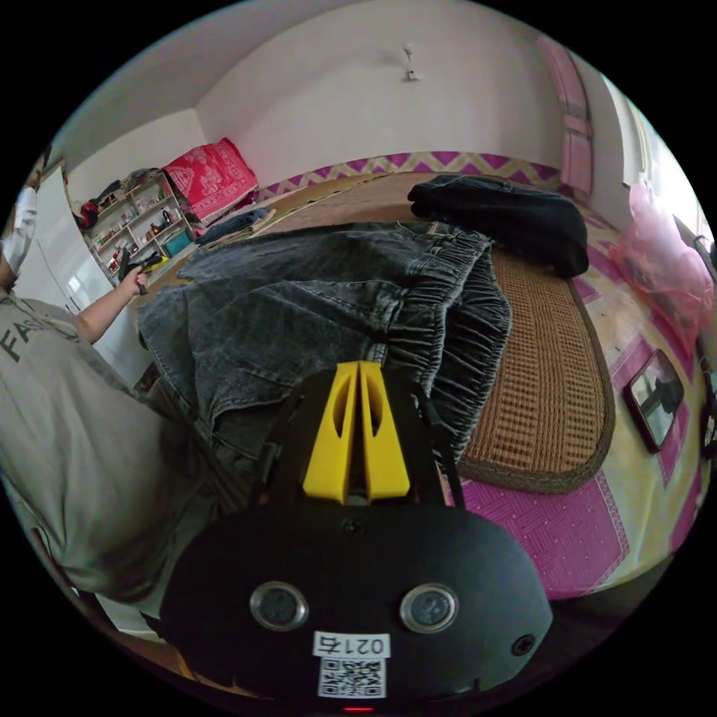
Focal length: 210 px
Input: Camera distance of the woven mat located at (545, 388)?
Output: Approx. 17.7 centimetres.
Input: how far away is the grey jeans located at (321, 299) from the camera in this shot
Output: Approx. 27.3 centimetres.
Input: Say the depth of pixel (384, 392).
Output: Approx. 9.5 centimetres.
Input: Which of pixel (224, 402) or the black garment located at (508, 216) is the shorter distance from the camera?
Output: Pixel (224, 402).
Input: What's the camera depth reading for pixel (425, 354)?
Output: Approx. 20.1 centimetres.
